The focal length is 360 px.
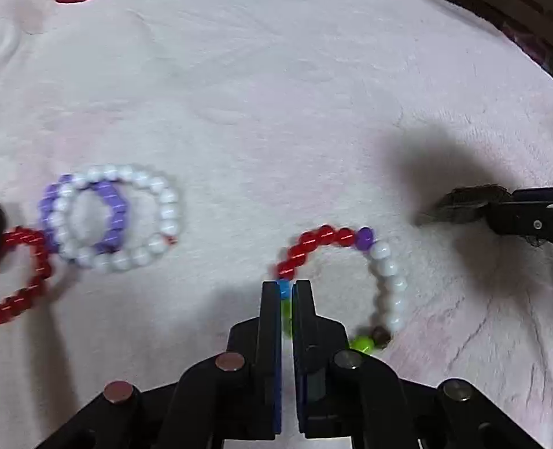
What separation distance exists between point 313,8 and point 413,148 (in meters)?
0.25

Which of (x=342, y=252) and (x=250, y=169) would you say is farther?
(x=250, y=169)

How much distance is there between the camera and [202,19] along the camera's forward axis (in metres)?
0.32

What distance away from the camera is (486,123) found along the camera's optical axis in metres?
0.25

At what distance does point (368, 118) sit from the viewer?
231 mm

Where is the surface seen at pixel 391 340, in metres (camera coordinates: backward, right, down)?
(-0.142, 0.049, 0.050)

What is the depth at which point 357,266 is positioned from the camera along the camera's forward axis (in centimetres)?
16.4

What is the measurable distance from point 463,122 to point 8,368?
33.5 cm

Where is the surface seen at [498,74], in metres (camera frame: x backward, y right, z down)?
(-0.314, 0.249, -0.163)

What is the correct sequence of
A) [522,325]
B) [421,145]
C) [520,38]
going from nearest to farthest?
[522,325], [421,145], [520,38]

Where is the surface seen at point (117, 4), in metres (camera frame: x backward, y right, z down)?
(-0.369, -0.213, -0.287)

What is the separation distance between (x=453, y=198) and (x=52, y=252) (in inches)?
8.62

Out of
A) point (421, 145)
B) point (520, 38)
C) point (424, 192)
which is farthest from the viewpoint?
point (520, 38)

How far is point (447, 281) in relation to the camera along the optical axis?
0.16m

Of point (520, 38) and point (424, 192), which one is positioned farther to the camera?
point (520, 38)

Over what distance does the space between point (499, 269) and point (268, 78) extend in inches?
7.94

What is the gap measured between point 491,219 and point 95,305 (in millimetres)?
212

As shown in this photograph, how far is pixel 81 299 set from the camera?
145mm

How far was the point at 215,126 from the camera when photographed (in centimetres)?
20.9

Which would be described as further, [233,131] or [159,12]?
[159,12]

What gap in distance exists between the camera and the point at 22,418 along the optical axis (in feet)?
0.36

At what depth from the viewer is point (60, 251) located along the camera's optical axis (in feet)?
0.49

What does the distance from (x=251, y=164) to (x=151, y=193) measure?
57 mm
